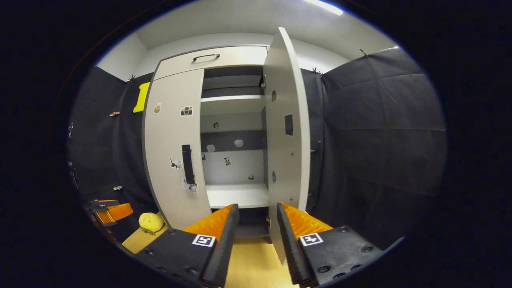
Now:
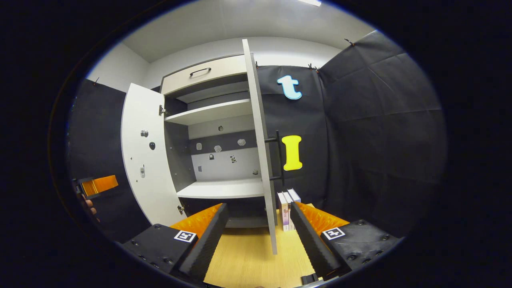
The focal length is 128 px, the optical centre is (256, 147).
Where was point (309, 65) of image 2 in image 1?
[314, 69]
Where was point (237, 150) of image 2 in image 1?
[233, 151]
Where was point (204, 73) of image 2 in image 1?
[211, 60]
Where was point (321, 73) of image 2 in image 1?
[325, 78]
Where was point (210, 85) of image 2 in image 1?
[214, 73]
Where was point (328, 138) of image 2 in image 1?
[324, 145]
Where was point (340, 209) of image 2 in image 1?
[329, 216]
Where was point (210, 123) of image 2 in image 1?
[204, 117]
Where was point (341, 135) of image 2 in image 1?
[338, 143]
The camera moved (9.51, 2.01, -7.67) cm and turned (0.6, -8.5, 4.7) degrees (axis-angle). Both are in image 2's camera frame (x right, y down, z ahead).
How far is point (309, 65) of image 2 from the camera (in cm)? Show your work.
Same point in image 1: (314, 69)
Lens distortion: too large to triangulate
Depth by eye: about 93.3 cm
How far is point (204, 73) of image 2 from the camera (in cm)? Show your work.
Same point in image 1: (211, 60)
Lens distortion: too large to triangulate
Depth by eye: about 49.4 cm
